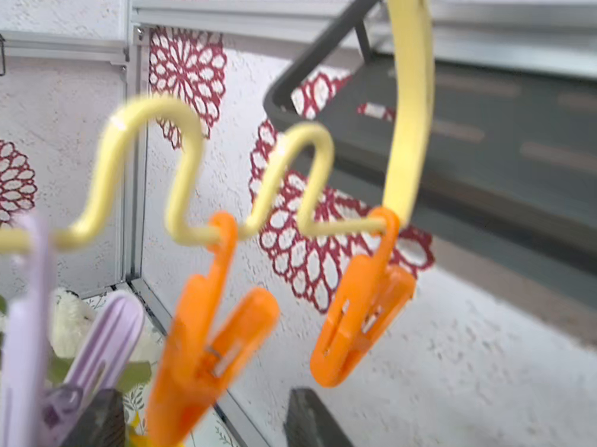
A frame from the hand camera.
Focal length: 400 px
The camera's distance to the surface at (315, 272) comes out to 40.8 centimetres.
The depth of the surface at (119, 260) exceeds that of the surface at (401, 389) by 32.5 centimetres.
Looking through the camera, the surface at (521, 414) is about 30.7 centimetres away.
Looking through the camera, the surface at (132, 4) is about 51.3 centimetres away.
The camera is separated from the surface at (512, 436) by 31.3 centimetres.
